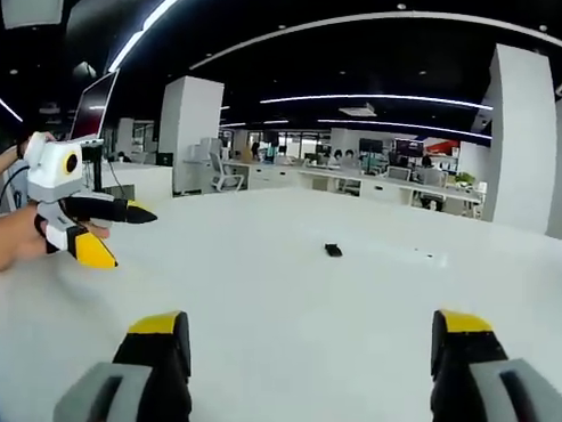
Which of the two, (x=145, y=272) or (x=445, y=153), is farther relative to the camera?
(x=445, y=153)

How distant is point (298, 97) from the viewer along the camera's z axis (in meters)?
4.736

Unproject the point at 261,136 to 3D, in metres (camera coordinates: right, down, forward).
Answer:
(-0.458, -1.668, 5.204)

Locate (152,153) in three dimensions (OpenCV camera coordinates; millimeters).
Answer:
(-3109, -1351, 5039)

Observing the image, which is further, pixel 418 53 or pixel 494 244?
pixel 418 53

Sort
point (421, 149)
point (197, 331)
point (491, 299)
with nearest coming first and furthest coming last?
point (197, 331), point (491, 299), point (421, 149)

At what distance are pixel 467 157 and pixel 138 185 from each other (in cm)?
576.1

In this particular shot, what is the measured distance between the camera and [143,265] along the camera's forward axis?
10.87 inches

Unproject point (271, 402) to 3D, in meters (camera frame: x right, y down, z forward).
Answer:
(-0.010, 0.117, 0.113)

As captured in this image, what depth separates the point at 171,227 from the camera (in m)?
0.437

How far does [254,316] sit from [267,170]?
9.491ft

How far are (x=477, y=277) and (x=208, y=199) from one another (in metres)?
0.722

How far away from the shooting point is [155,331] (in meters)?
0.082

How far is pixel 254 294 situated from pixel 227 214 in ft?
1.117

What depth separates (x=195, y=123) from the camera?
4.510m

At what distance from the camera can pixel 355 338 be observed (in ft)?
0.569

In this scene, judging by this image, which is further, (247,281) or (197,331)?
(247,281)

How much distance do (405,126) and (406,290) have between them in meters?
5.266

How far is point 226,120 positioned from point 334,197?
209.99 inches

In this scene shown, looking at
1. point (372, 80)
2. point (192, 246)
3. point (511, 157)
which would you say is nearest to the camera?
point (192, 246)

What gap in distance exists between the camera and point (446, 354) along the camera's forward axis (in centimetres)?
6.2

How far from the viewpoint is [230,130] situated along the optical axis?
5.512 meters

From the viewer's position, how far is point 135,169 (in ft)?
5.732
